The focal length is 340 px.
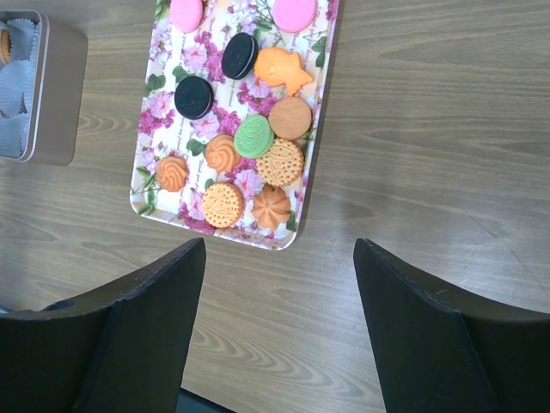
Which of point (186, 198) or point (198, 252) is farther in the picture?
point (186, 198)

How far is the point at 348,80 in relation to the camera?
12.55 inches

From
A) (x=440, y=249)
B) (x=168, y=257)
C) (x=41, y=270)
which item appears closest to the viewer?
(x=168, y=257)

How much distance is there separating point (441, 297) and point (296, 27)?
0.32m

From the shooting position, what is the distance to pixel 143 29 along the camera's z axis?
0.41 meters

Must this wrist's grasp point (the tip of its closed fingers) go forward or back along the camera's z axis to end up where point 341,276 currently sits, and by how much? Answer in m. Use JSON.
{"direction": "forward", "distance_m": 0.175}

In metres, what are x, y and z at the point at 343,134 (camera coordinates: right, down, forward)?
(0.062, -0.071, 0.322)

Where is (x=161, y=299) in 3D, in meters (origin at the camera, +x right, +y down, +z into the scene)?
(-0.034, 0.027, 0.099)

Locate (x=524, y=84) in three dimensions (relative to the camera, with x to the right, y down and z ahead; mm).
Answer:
(198, -100, 267)

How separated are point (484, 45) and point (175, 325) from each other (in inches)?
12.48

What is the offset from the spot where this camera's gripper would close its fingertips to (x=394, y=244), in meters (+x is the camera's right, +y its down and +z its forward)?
(0.106, 0.016, 0.157)

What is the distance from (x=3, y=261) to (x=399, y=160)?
0.60 meters

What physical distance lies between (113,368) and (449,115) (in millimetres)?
306

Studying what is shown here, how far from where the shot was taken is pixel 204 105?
359mm

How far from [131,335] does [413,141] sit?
0.28m

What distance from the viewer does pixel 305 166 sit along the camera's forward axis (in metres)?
0.32

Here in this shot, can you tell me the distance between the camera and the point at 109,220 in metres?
0.44

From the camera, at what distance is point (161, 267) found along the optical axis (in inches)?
4.17

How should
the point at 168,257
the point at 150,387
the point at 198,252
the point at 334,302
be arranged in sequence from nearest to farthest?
the point at 150,387 → the point at 168,257 → the point at 198,252 → the point at 334,302

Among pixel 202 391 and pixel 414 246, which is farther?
pixel 202 391

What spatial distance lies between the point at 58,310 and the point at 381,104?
30.0 cm

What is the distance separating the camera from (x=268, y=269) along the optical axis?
0.35m

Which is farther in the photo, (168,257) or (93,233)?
(93,233)

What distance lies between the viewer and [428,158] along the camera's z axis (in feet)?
0.97

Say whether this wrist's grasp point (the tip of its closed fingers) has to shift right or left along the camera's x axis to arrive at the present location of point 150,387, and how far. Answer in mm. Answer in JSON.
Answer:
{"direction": "left", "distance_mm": 34}

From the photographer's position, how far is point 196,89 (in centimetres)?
36.2

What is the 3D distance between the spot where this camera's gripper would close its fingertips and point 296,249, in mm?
194
